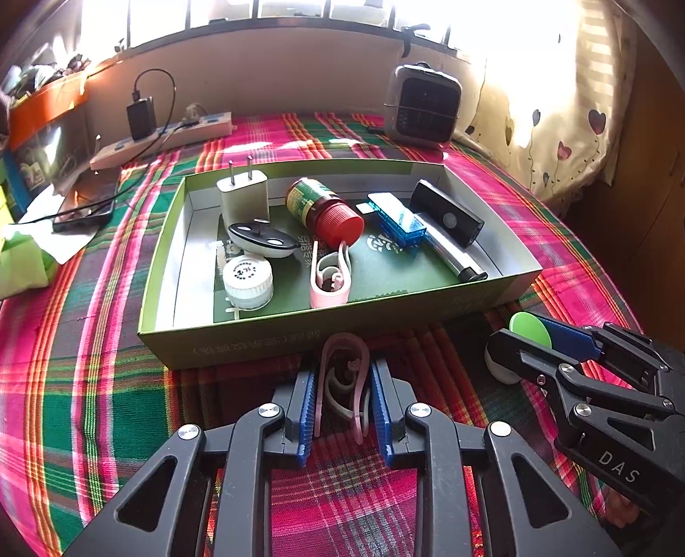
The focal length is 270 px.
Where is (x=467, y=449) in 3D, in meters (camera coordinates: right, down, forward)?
(0.037, 0.050, 0.061)

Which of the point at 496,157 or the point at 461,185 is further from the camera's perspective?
the point at 496,157

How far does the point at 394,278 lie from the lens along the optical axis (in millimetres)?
171

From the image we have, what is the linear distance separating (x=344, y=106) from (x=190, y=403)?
576 millimetres

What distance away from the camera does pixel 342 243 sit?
0.525 ft

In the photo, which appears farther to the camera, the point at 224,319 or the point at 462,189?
the point at 462,189

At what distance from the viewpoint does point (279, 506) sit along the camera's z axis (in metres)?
0.079

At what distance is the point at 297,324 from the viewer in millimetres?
108

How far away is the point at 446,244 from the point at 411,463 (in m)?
0.158

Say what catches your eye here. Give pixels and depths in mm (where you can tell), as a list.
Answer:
- phone [84,199]
- power strip [165,138]: 295 mm
- pink clip [331,273]: 151 mm
- blue case [395,222]: 189 mm
- green cardboard box [272,342]: 113 mm
- red-capped bottle [328,212]: 164 mm

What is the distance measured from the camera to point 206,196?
19.3 cm

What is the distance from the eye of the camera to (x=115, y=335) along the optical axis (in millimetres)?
116

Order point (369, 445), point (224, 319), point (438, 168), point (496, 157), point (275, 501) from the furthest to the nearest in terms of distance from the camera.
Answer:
point (496, 157)
point (438, 168)
point (224, 319)
point (369, 445)
point (275, 501)

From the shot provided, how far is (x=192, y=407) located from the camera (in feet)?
0.334

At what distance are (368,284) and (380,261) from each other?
2.4cm

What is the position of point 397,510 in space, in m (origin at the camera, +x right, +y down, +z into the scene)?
(0.025, 0.100, 0.081)

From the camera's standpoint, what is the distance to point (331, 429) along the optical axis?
0.106 metres

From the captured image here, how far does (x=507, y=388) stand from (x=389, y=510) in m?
0.097
